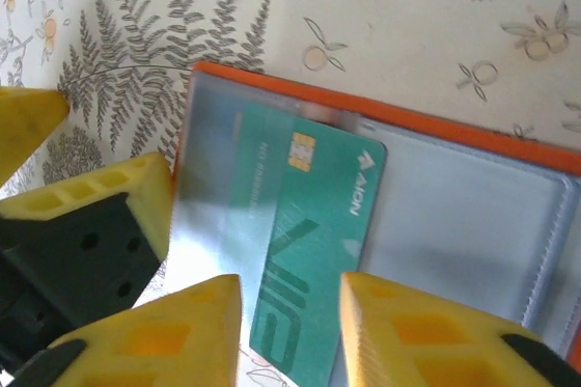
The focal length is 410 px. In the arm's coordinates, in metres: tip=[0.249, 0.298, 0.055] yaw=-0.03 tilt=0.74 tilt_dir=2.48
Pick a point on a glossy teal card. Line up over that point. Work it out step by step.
Glossy teal card: pixel (314, 233)
Spot straight below the gripper: (364, 250)
Gap right in the picture ≈ -0.018 m
Gap up in the picture ≈ 0.002 m
Picture right, in the arm's axes = (cos(yaw), sin(yaw)) = (cos(-0.03), sin(-0.03)) = (1.000, -0.030)
Picture up, in the arm's axes = (-sin(yaw), cos(yaw)) = (0.030, 1.000)
Move = gap right × picture right + gap up × picture up = -0.018 × (1.000, -0.030) + 0.002 × (0.030, 1.000) = (-0.018, 0.003) m
New position = tip + move = (0.249, 0.298) + (-0.018, 0.003) = (0.231, 0.301) m
Distance to move = √((-0.018)² + 0.003²) = 0.018 m
Lined up to begin with (within 0.02 m)? 0.018 < 0.02, so yes
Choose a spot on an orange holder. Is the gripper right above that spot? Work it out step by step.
Orange holder: pixel (449, 127)
Spot straight below the gripper: (364, 250)
Gap right in the picture ≈ 0.025 m
Gap up in the picture ≈ 0.038 m
Picture right, in the arm's axes = (cos(yaw), sin(yaw)) = (cos(-0.03), sin(-0.03)) = (1.000, -0.030)
Picture up, in the arm's axes = (-sin(yaw), cos(yaw)) = (0.030, 1.000)
Move = gap right × picture right + gap up × picture up = 0.025 × (1.000, -0.030) + 0.038 × (0.030, 1.000) = (0.026, 0.037) m
New position = tip + move = (0.249, 0.298) + (0.026, 0.037) = (0.275, 0.335) m
Distance to move = √(0.026² + 0.037²) = 0.045 m
Lined up (within 0.02 m)? 0.045 ≥ 0.02, so no
